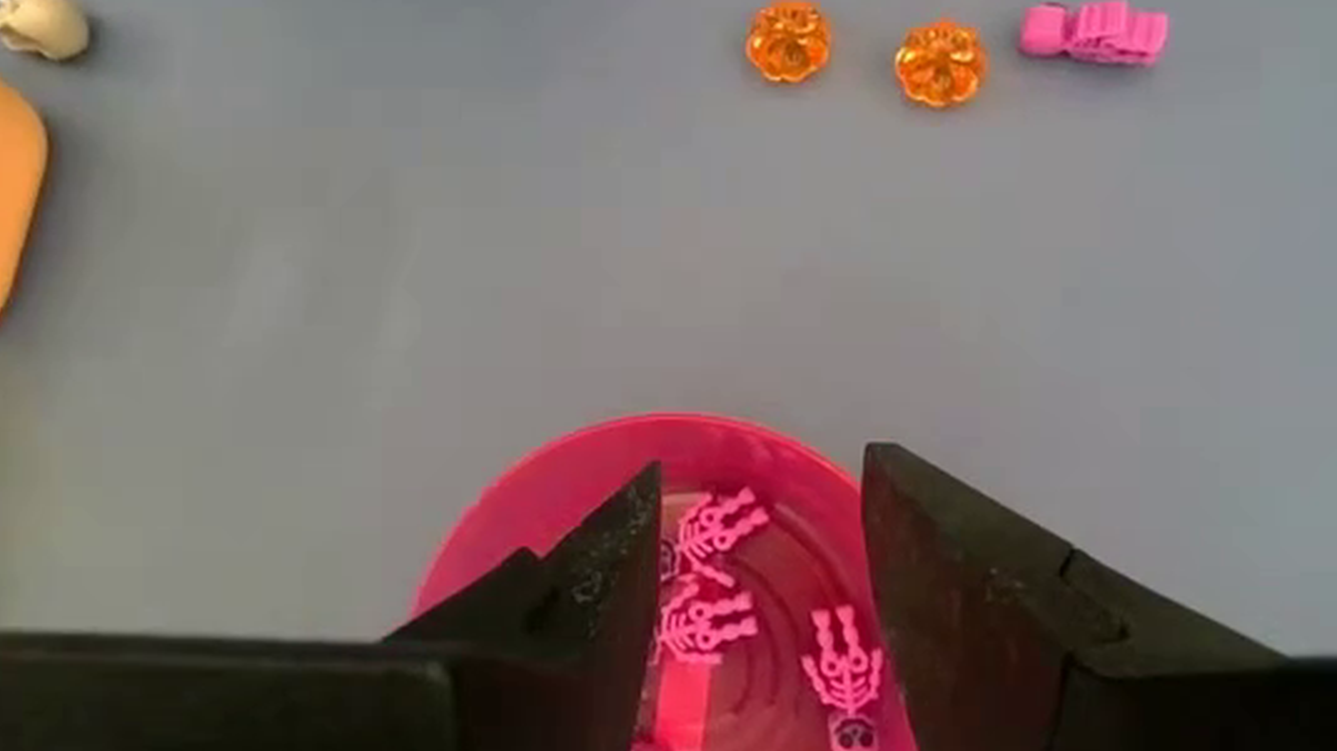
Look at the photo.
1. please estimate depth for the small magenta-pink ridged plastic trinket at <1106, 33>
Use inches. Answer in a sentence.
The range from the camera to the small magenta-pink ridged plastic trinket at <1106, 33> is 8.2 inches.
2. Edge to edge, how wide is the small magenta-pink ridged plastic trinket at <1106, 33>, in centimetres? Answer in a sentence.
The width of the small magenta-pink ridged plastic trinket at <1106, 33> is 1.5 centimetres.
